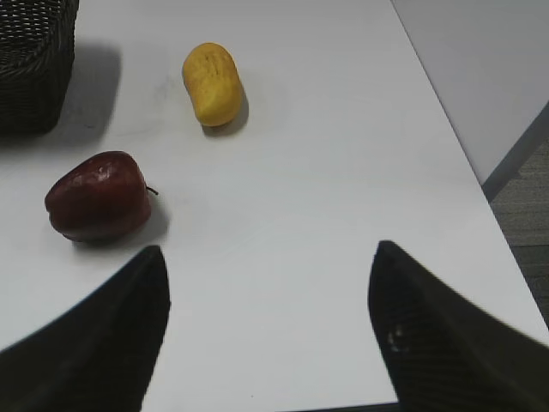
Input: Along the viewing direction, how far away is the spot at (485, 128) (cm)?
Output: 42.2 centimeters.
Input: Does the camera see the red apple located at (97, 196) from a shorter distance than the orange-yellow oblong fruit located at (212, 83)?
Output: Yep.
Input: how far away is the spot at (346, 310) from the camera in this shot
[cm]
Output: 34.0 centimeters.
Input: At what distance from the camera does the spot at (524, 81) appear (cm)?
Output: 36.8 centimeters.
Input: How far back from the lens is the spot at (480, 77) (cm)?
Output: 42.8 centimeters.
